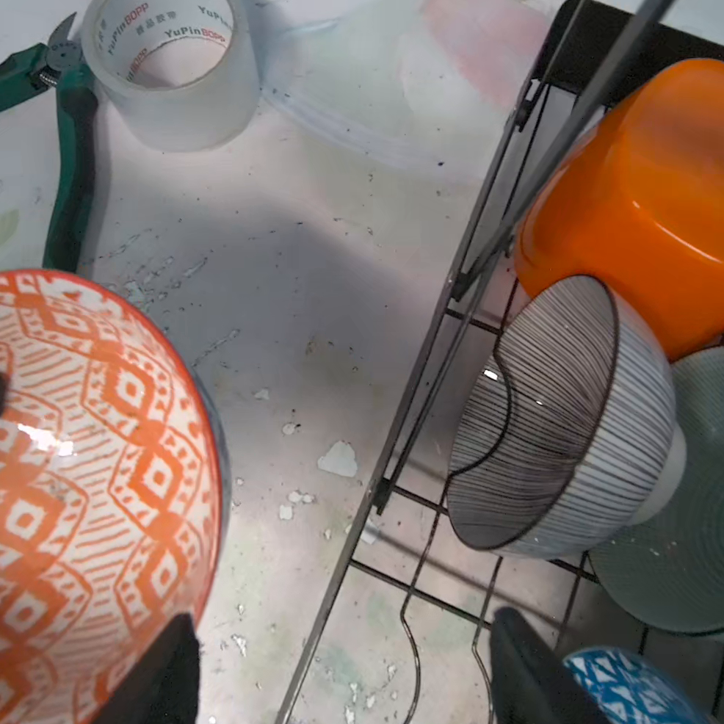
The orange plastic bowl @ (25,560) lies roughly 5 inches from the fingertips.
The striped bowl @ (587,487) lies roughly 4 inches from the fingertips.
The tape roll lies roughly 14 inches from the fingertips.
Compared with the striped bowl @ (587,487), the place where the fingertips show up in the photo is lower.
